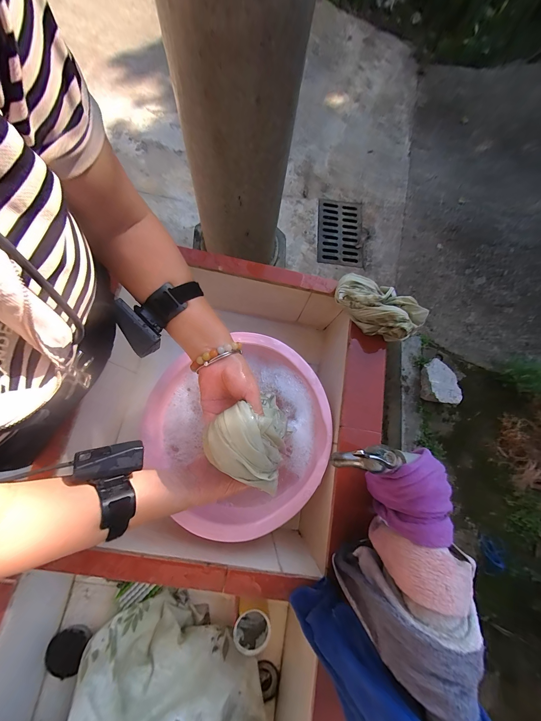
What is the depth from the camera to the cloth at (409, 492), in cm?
32.4
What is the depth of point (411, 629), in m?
0.26
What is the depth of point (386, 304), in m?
0.47
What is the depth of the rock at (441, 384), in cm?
132.2
